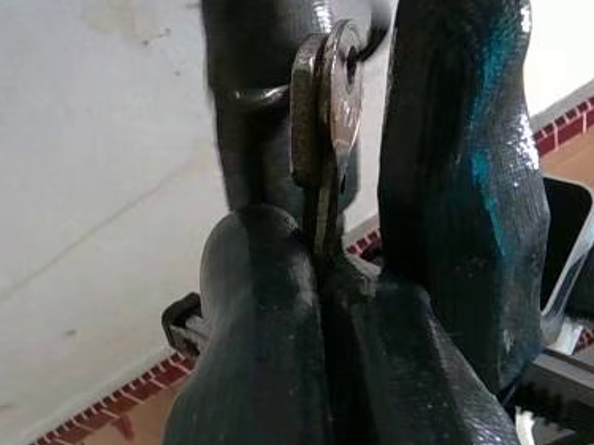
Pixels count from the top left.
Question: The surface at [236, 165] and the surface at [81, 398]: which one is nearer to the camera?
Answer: The surface at [236, 165]

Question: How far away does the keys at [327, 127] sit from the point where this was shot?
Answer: 3.7 in

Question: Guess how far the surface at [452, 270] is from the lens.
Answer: 3.6 in

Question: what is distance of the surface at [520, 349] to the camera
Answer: 4.4 in

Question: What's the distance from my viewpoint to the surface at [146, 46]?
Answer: 25.6 in

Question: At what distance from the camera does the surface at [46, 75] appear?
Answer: 24.6 in

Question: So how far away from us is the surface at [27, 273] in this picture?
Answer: 31.4 in

